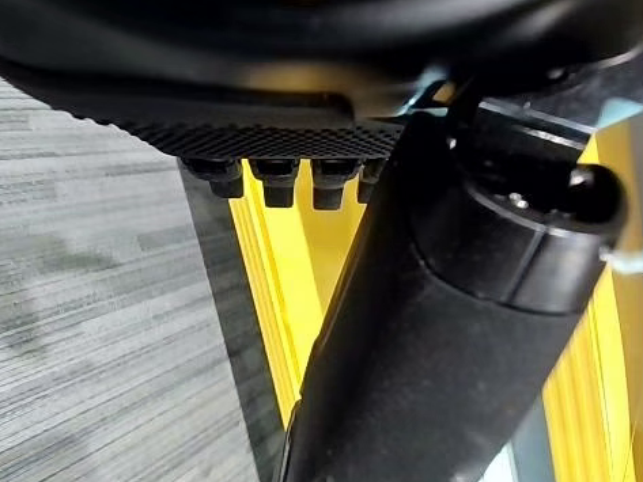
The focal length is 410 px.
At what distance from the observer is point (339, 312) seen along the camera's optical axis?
10.2 cm

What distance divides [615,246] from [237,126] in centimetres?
7.2

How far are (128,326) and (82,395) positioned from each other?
0.394 feet

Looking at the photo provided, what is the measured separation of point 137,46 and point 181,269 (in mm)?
762

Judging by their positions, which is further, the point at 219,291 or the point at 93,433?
the point at 219,291

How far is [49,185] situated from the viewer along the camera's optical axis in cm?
62.8

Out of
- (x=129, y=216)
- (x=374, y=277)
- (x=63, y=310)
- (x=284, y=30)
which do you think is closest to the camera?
(x=284, y=30)

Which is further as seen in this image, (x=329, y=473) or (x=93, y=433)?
(x=93, y=433)

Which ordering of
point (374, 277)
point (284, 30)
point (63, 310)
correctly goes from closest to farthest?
1. point (284, 30)
2. point (374, 277)
3. point (63, 310)

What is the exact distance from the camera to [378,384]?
9.7cm

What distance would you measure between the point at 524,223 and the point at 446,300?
21mm

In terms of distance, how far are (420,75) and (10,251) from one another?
703 mm

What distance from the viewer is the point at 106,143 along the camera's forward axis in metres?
0.693

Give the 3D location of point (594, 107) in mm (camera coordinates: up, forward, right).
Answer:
(22, 67, 45)

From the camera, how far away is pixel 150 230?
2.419ft

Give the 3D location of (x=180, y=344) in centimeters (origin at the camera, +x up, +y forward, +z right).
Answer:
(-19.1, 76.1, -26.2)

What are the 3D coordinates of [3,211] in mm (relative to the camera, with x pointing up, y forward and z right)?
(43, 584, -461)

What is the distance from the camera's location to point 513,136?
7.2cm

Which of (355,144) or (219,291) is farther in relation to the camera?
(219,291)

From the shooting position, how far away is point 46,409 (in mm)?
604

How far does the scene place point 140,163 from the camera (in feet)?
2.407

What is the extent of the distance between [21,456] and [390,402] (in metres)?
0.703

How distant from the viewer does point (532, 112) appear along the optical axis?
0.069 metres
